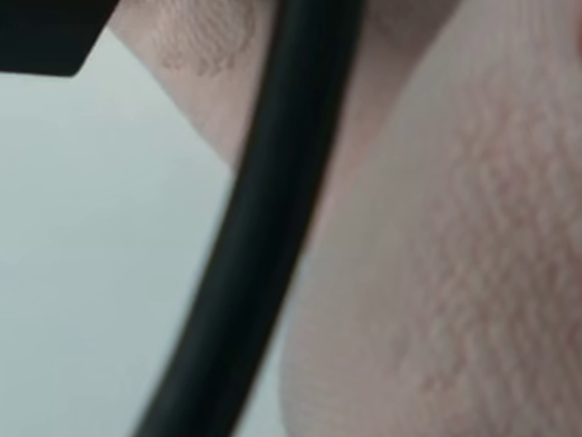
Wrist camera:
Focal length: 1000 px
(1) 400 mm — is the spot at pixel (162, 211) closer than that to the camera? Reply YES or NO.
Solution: YES
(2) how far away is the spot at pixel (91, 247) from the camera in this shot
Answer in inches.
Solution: 9.6 in
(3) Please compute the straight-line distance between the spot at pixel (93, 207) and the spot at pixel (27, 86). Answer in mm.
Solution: 35 mm
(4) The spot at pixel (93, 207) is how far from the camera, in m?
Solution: 0.242 m
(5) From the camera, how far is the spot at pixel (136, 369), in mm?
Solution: 243 mm
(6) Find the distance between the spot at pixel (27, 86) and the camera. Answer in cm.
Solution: 24.9 cm
